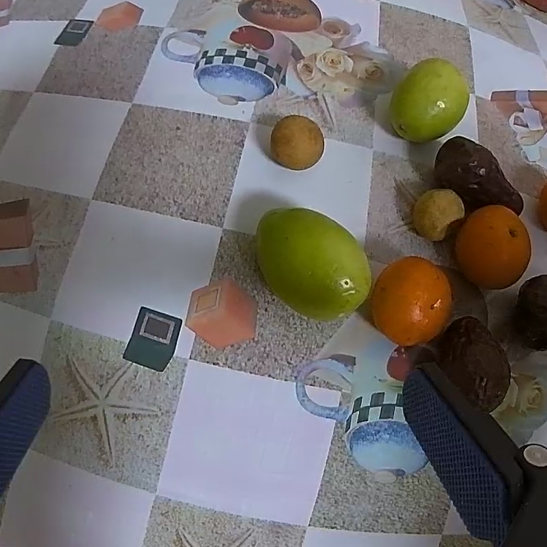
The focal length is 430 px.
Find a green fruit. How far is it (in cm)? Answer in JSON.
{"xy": [312, 265], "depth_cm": 15.6}
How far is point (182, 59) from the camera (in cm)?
23.3
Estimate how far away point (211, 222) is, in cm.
19.7
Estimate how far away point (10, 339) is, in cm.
17.8
